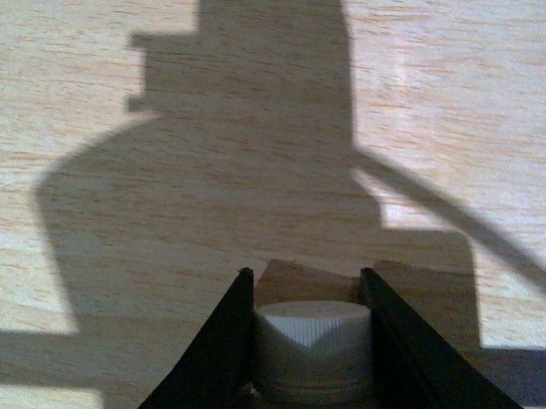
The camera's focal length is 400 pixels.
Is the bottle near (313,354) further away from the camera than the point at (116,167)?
nope
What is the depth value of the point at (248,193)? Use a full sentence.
The picture puts the point at (248,193) at a depth of 11.2 cm.
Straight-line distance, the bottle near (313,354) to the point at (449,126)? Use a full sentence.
The segment joining the bottle near (313,354) and the point at (449,126) has a length of 6.9 cm.
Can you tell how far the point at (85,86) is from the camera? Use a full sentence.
Relative to the camera, the point at (85,86) sits at a depth of 11.8 cm.
